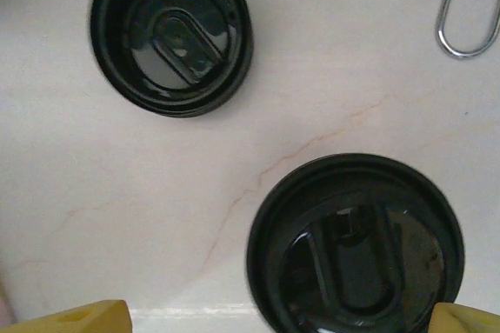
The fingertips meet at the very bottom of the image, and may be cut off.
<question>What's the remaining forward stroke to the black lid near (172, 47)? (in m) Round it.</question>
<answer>0.15 m.</answer>
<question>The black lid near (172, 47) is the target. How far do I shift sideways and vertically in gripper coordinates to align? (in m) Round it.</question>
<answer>Left 0.07 m, up 0.06 m.</answer>
